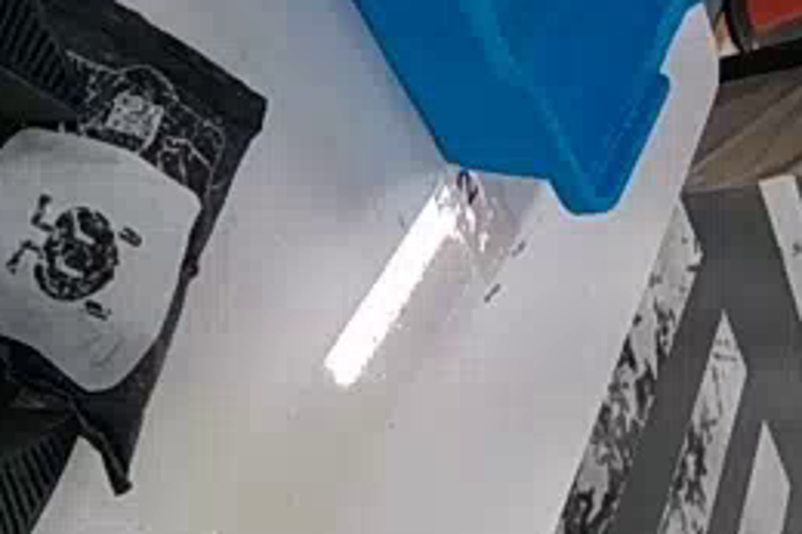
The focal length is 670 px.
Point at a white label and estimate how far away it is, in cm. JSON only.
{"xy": [57, 270], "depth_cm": 17.1}
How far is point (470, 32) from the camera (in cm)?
26.8
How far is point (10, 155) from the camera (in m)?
0.164
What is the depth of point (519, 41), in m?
0.384
